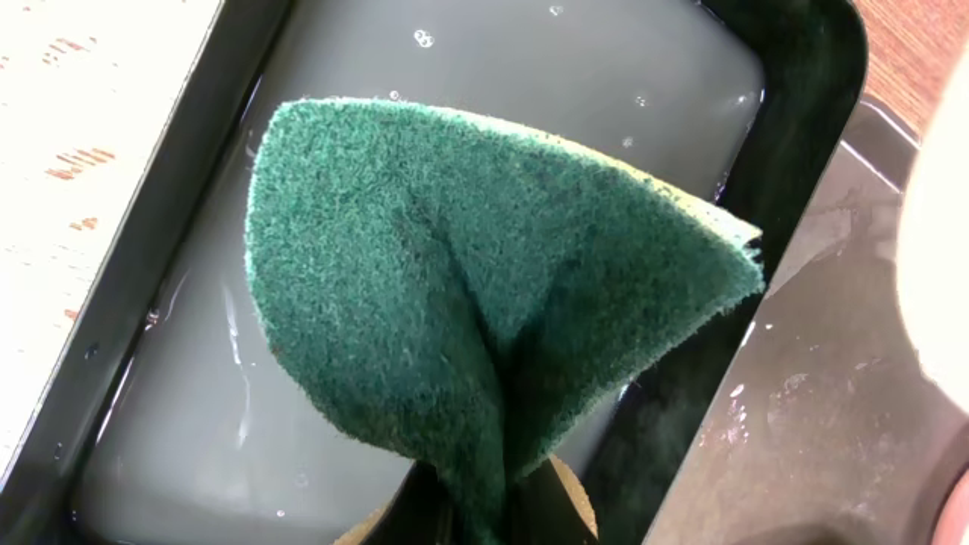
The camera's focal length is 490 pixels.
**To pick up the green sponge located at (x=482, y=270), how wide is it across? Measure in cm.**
6.6 cm wide.

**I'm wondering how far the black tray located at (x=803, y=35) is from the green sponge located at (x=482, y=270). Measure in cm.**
approx 17.9 cm

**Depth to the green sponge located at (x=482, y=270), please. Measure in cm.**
Depth: 7.9 cm.

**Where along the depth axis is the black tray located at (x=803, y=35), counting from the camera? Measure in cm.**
It's 18.1 cm away.

